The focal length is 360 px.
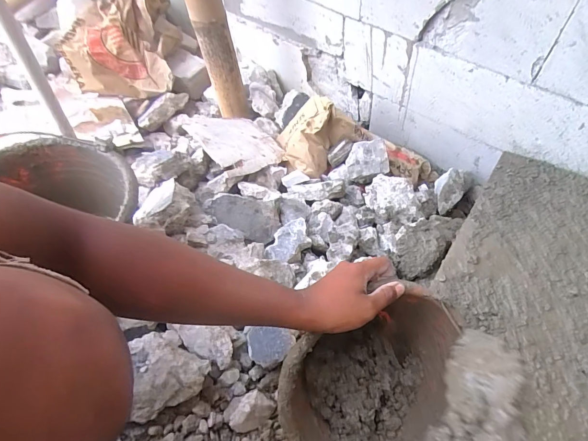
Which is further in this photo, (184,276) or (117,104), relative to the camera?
(117,104)

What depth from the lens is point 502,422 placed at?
300mm

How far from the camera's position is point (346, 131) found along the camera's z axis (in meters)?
1.002

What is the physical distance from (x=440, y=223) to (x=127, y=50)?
3.602 feet

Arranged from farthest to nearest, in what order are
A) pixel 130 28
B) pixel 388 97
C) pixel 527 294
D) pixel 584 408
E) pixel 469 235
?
pixel 130 28 > pixel 388 97 > pixel 469 235 > pixel 527 294 > pixel 584 408

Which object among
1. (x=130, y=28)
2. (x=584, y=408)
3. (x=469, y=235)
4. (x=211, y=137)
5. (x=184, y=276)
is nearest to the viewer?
(x=184, y=276)

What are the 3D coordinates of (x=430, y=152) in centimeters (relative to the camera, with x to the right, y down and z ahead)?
(44.0, -22.0, 111.5)

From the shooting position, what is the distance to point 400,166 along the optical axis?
105.2cm

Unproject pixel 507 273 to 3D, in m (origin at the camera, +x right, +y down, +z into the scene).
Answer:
(0.424, 0.105, 0.672)

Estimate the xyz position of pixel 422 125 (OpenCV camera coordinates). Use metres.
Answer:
(0.399, -0.294, 1.070)

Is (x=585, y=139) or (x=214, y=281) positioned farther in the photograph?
(x=585, y=139)

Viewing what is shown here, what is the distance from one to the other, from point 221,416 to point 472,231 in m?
0.587

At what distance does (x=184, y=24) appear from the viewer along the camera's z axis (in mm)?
1469

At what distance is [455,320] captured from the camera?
1.414 ft

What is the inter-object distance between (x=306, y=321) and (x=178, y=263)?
14.1 cm

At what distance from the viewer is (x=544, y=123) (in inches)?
32.01

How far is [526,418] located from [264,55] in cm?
131.9

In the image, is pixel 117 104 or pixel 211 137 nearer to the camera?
pixel 211 137

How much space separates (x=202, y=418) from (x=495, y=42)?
0.941 metres

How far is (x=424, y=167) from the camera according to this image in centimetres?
108.0

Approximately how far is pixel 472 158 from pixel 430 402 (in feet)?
2.539

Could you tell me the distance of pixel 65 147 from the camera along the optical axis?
2.000 ft

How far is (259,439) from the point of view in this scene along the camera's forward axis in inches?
20.72
